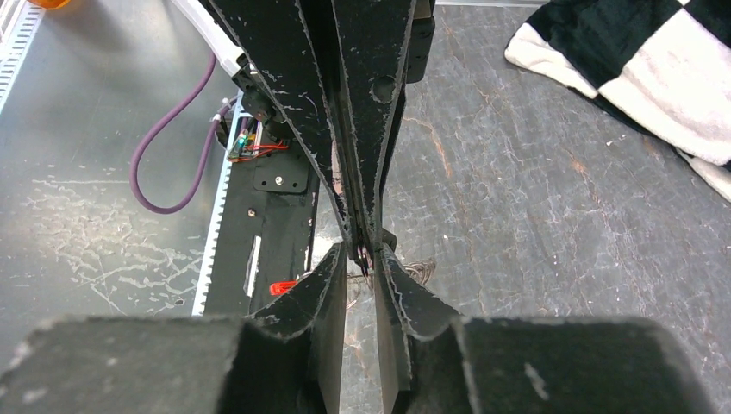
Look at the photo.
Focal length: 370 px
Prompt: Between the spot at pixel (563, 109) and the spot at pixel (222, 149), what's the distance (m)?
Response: Best guess: 0.465m.

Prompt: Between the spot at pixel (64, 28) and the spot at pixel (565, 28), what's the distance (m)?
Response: Best guess: 0.747m.

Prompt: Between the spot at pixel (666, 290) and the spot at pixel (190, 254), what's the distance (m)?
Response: Best guess: 0.561m.

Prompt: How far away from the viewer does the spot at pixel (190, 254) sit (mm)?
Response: The spot at pixel (190, 254) sits about 452mm away.

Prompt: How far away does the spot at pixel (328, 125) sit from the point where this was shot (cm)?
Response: That's 12.5cm.

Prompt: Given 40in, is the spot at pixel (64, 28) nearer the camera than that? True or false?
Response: true

